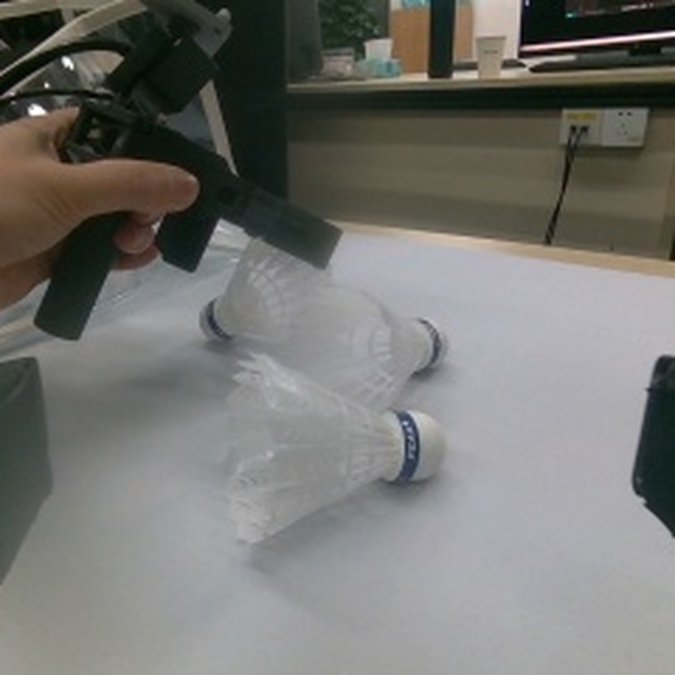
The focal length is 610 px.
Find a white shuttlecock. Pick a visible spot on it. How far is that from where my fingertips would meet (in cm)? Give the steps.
Where the fingertips would meet: at (334, 383), depth ~ 11.2 cm
White shuttlecock: at (271, 282), depth ~ 31.3 cm
Forward = object depth - fingertip depth = 31.3 - 11.2 = 20.1 cm
Right of the fingertips ~ -1.6 cm
Down from the fingertips ~ -3.7 cm
Straight-line distance = sqrt(forward**2 + right**2 + down**2) = sqrt(20.1**2 + (-1.6)**2 + (-3.7)**2) = 20.5 cm
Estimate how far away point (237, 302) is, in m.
0.323
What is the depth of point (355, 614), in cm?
17.7
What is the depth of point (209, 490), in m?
0.234
